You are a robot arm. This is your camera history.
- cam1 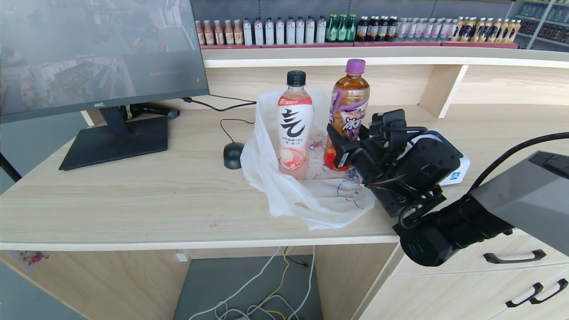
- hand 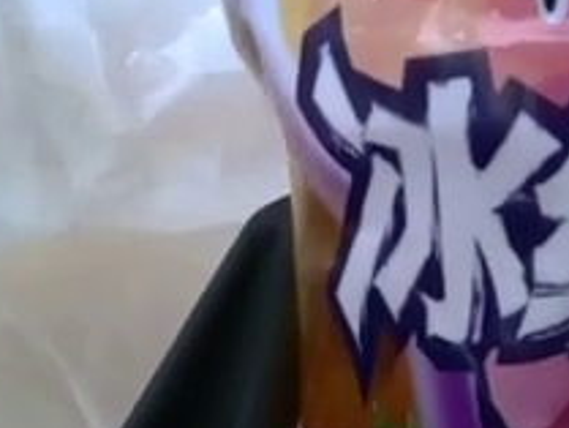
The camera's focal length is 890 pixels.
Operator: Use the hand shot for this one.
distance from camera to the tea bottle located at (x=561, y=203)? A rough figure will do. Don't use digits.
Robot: sixty-seven millimetres
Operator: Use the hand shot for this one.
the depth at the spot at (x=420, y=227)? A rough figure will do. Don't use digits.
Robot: seventy-three millimetres
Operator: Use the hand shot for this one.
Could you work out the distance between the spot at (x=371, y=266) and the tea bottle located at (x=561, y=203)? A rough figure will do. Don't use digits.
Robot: eighteen millimetres
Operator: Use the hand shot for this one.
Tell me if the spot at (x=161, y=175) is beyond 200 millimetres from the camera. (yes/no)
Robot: yes
